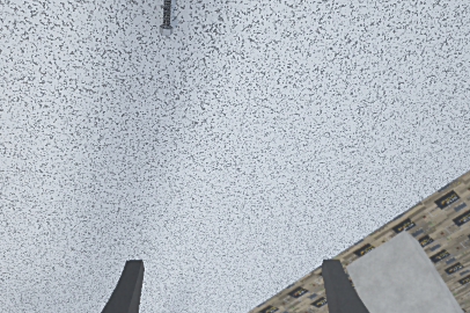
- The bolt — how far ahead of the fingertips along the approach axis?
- 4.3 inches.
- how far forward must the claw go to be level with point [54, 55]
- 4.1 inches.
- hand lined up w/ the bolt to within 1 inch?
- Nope.
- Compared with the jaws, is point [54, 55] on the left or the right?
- Left.
